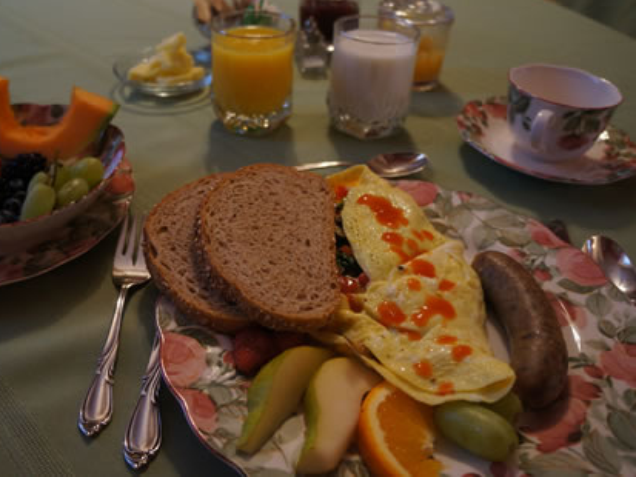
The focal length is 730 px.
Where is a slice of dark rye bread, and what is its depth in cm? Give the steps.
Pixel: (271, 245)
Edges: (242, 168), (307, 330)
Apparent size = √((307 − 242)² + (330 − 168)²) = 175 px
True size ≈ 10.9 cm
Distance = focal length × true size / apparent size = 730 × 10.9 / 175 = 45.5 cm
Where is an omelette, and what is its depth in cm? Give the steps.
Pixel: (413, 299)
Edges: (348, 170), (468, 400)
Apparent size = √((468 − 348)² + (400 − 170)²) = 259 px
True size ≈ 15.0 cm
Distance = focal length × true size / apparent size = 730 × 15.0 / 259 = 42.3 cm
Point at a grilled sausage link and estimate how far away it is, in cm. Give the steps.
Pixel: (525, 328)
Edges: (495, 251), (553, 400)
Apparent size = √((553 − 495)² + (400 − 251)²) = 160 px
True size ≈ 8.7 cm
Distance = focal length × true size / apparent size = 730 × 8.7 / 160 = 39.7 cm
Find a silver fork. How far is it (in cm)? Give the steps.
Pixel: (108, 357)
Edges: (90, 436), (139, 217)
Apparent size = √((139 − 90)² + (436 − 217)²) = 224 px
True size ≈ 12.6 cm
Distance = focal length × true size / apparent size = 730 × 12.6 / 224 = 41.1 cm
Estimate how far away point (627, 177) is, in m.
0.534
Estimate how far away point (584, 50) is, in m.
0.742
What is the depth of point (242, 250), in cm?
45.2
